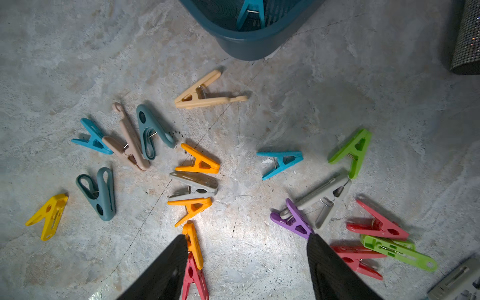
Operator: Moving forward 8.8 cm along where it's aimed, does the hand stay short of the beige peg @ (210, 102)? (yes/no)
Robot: yes
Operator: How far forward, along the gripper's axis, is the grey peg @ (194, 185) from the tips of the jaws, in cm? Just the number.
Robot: 8.3
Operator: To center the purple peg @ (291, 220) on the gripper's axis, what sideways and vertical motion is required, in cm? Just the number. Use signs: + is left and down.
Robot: (-5.3, +5.9)
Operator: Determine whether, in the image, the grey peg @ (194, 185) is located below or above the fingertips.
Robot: above
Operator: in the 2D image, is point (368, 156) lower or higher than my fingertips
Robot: higher
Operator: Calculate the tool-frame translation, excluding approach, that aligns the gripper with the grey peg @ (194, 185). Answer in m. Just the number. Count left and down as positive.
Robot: (+0.053, +0.027)
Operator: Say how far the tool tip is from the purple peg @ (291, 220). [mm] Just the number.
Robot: 105
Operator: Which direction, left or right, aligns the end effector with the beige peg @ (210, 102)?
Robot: left
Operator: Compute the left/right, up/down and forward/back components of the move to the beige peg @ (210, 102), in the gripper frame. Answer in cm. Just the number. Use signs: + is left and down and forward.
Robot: (+3.5, -4.9, +11.4)
